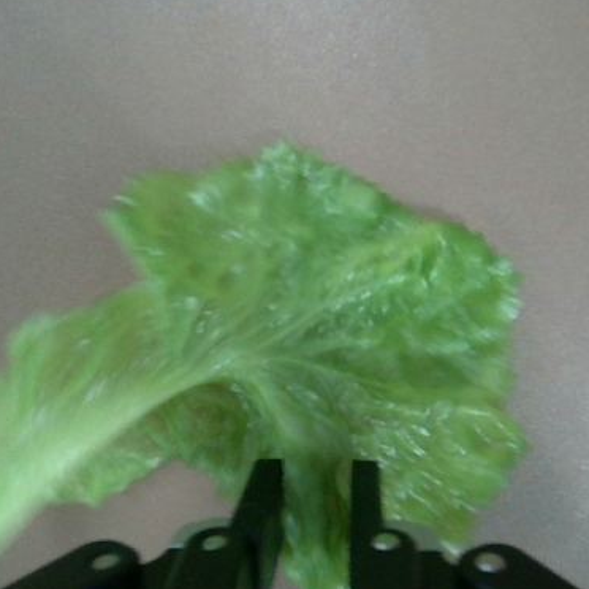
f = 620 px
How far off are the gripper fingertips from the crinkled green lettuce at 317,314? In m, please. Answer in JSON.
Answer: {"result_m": 0.056}
